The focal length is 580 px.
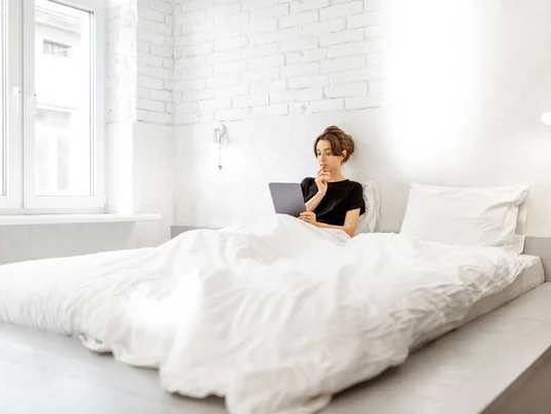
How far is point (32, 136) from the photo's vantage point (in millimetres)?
3893

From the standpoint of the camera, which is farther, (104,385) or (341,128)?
(341,128)

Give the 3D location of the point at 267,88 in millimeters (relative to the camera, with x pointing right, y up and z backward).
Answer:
(-57, 816, -4021)

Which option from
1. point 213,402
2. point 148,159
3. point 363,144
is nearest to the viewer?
point 213,402

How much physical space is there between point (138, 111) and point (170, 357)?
3245mm

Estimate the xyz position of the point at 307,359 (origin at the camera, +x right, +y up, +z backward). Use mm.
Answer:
(67, -319, -1218)

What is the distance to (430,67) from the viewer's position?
11.0 ft

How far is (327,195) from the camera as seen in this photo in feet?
11.3

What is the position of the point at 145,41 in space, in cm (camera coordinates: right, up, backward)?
(-97, 123, -435)

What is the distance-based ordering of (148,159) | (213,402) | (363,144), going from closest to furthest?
1. (213,402)
2. (363,144)
3. (148,159)

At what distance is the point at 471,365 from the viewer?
148cm

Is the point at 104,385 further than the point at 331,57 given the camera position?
No

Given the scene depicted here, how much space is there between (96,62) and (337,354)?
3716 millimetres

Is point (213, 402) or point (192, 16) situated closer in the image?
point (213, 402)

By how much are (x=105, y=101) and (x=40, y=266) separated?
254 cm

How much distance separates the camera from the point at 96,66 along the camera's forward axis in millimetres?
4362

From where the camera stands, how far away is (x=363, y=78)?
361 cm

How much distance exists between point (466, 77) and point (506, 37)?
28 cm

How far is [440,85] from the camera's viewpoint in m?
3.33

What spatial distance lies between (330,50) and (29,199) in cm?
221

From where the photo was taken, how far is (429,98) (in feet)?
11.1

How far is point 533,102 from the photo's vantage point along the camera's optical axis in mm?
3037

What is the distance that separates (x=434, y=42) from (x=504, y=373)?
2380 millimetres
